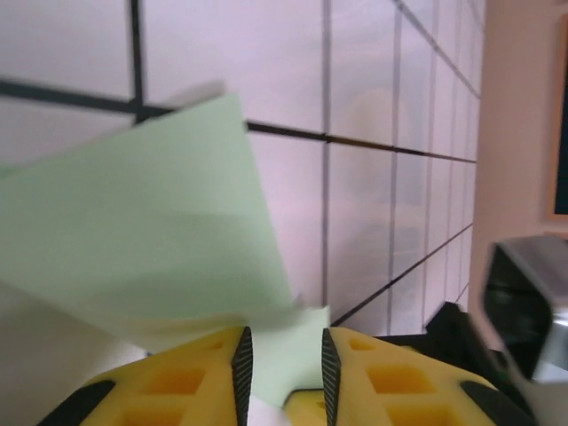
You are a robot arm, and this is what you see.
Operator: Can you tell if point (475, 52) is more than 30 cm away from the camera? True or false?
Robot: True.
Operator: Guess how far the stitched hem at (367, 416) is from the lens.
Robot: Stitched hem not visible.
